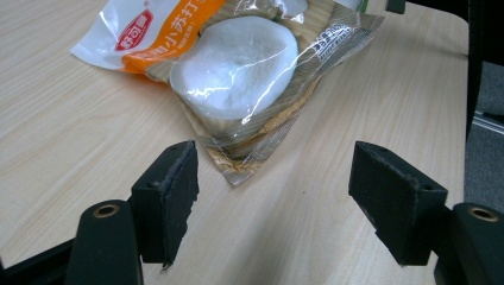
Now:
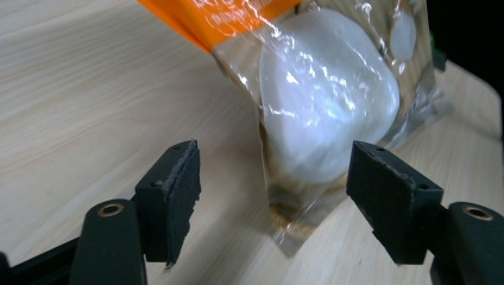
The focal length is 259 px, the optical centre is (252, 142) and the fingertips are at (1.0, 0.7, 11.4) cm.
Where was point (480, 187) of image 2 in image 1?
[438, 110]
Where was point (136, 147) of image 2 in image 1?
[104, 136]
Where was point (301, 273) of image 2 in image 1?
[249, 205]
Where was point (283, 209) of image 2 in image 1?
[226, 151]
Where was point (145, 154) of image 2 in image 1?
[112, 139]
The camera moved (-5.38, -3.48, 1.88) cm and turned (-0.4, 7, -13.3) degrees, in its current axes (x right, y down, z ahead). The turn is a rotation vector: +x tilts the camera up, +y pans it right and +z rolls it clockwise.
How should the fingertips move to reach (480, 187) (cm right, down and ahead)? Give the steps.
In image 1: (438, 110)
Lens distortion: small
With the camera's turn undone = (438, 110) rotated by (0.4, -7, 13.3) degrees = (396, 148)
Disparity in x = 396 - 480 = -84 px
Pixels from centre = 396 - 252 = 144 px
Depth = (focal length * move right - pixels from centre * move ahead) / disparity = (259 * (-5.38) - 144 * 1.88) / (-84) = (-1393.42 - 270.72) / (-84) = -1664.14 / (-84) = 19.8 cm
Right of the camera ~ 17.7 cm
Down from the camera ~ 3.4 cm
From the fingertips = (right, down, depth) - fingertips = (17.7, 3.4, 19.8) - (1.0, 0.7, 11.4) = (16.7, 2.7, 8.4) cm
Between the fingers? no
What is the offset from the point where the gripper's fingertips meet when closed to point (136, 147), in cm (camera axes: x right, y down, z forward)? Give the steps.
In image 1: (104, 136)
Lens distortion: small
With the camera's turn undone = (104, 136) rotated by (0.4, -7, 13.3) degrees = (65, 93)
Disparity in x = 65 - 136 = -71 px
Pixels from centre = 65 - 252 = -187 px
Depth = (focal length * move right - pixels from centre * move ahead) / disparity = (259 * (-5.38) - (-187) * 1.88) / (-71) = (-1393.42 - (-351.56)) / (-71) = -1041.86 / (-71) = 14.7 cm
Right of the camera = (x - centre x) * depth / focal length = (136 - 252) * 14.7 / 259 = -6.6 cm
Down from the camera = (y - centre y) * depth / focal length = (147 - 142) * 14.7 / 259 = 0.3 cm
From the fingertips = (right, down, depth) - fingertips = (-6.6, 0.3, 14.7) - (1.0, 0.7, 11.4) = (-7.6, -0.4, 3.3) cm
Between the fingers? no
